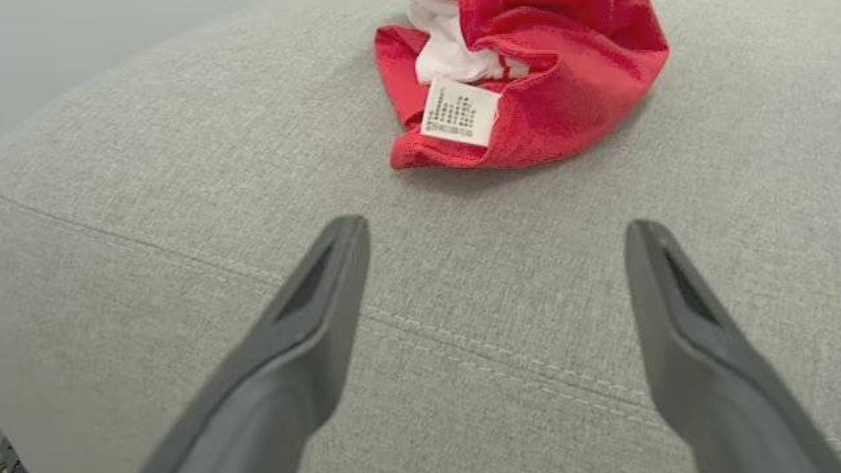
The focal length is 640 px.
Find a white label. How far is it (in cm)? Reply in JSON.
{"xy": [461, 109], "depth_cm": 27.9}
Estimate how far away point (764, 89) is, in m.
0.383
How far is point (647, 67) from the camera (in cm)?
33.5
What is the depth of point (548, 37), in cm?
32.2
